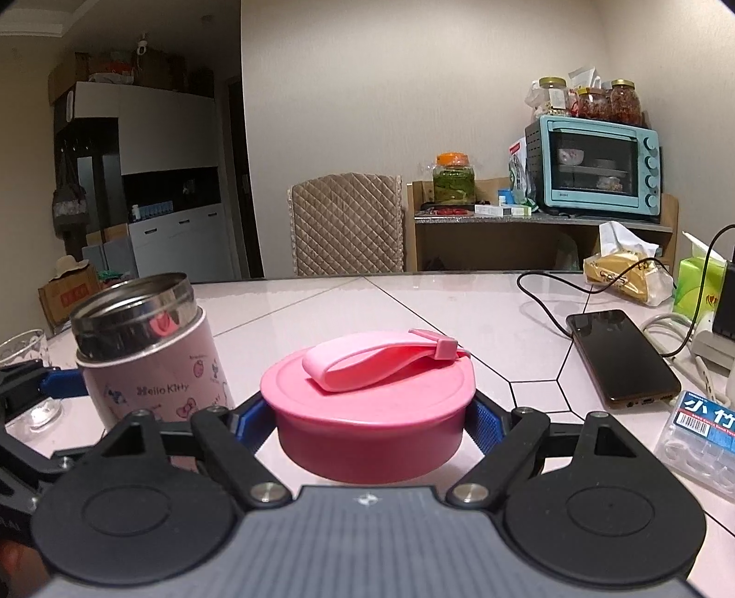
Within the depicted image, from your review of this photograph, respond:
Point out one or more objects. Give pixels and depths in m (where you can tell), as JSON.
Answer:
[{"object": "drinking glass", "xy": [25, 350]}, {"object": "phone", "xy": [622, 355], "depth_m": 0.243}, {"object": "clear plastic box", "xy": [701, 443]}, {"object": "jar", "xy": [154, 369], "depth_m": 0.130}]

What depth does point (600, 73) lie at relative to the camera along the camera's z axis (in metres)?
0.897

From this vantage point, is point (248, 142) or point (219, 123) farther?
point (219, 123)

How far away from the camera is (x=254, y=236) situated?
121.45 inches

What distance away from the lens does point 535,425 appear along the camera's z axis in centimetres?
8.5

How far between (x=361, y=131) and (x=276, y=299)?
0.964 metres

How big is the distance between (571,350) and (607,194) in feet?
2.813

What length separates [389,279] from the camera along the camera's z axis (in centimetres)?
57.4

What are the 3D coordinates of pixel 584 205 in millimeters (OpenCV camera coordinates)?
(650, -287, 866)

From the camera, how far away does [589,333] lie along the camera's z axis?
292mm

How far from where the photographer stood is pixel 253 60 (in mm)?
1205

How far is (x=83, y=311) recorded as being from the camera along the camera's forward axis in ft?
0.438

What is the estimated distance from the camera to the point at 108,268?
198.2cm

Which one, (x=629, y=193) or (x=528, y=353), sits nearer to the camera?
(x=528, y=353)

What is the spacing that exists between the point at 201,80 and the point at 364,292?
3147mm

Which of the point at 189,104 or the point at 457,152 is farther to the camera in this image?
the point at 189,104

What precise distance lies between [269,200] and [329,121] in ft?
1.398

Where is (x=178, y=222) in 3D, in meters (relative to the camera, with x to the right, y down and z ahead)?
(-1.474, -0.607, 2.361)
